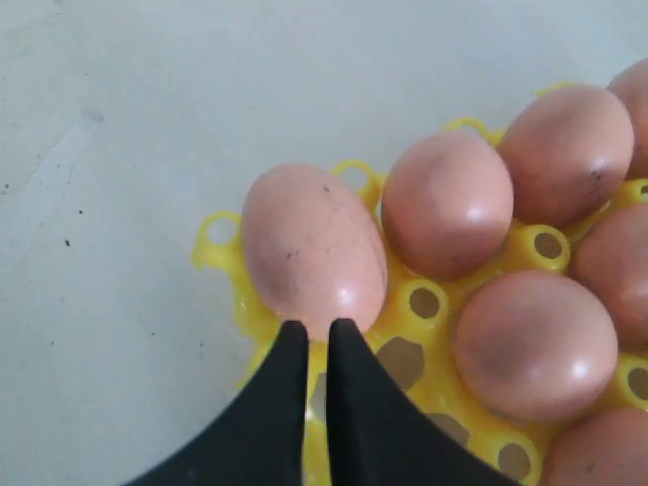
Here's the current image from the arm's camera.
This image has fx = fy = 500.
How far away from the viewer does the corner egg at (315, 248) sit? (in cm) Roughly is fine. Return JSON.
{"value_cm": 14}
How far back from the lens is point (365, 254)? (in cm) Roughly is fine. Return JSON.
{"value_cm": 15}
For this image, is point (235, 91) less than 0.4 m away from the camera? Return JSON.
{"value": true}
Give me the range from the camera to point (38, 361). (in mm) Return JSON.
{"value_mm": 187}
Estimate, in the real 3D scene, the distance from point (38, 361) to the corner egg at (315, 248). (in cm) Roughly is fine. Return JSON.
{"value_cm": 12}
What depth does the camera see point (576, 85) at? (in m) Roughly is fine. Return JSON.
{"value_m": 0.17}
